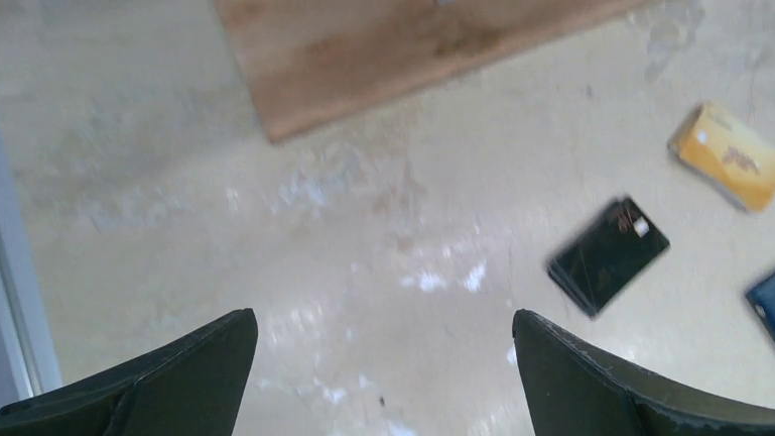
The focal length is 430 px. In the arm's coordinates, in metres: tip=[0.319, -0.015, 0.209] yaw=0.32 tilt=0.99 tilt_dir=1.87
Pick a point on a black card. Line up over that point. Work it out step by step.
Black card: pixel (623, 242)
Where the gripper would land: (384, 313)
Offset right in the picture ≈ 0.193 m
Offset up in the picture ≈ 0.057 m
Picture right, in the arm's axes = (cos(yaw), sin(yaw)) = (cos(0.32), sin(0.32)) = (0.949, 0.315)
Picture up, in the arm's axes = (-sin(yaw), cos(yaw)) = (-0.315, 0.949)
Move = offset right × picture right + offset up × picture up = 0.193 × (0.949, 0.315) + 0.057 × (-0.315, 0.949) = (0.165, 0.115) m
Goal = tip + move = (0.319, -0.015) + (0.165, 0.115) = (0.484, 0.100) m
Length of the move = √(0.165² + 0.115²) = 0.201 m
Lined up already (within 0.02 m)? 0.201 ≥ 0.02, so no
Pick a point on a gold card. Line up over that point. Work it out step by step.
Gold card: pixel (718, 145)
Where the gripper would land: (384, 313)
Offset right in the picture ≈ 0.281 m
Offset up in the picture ≈ 0.142 m
Picture right, in the arm's axes = (cos(yaw), sin(yaw)) = (cos(0.32), sin(0.32)) = (0.949, 0.315)
Picture up, in the arm's axes = (-sin(yaw), cos(yaw)) = (-0.315, 0.949)
Move = offset right × picture right + offset up × picture up = 0.281 × (0.949, 0.315) + 0.142 × (-0.315, 0.949) = (0.222, 0.223) m
Goal = tip + move = (0.319, -0.015) + (0.222, 0.223) = (0.541, 0.208) m
Length of the move = √(0.222² + 0.223²) = 0.315 m
Lined up already (within 0.02 m)? 0.315 ≥ 0.02, so no
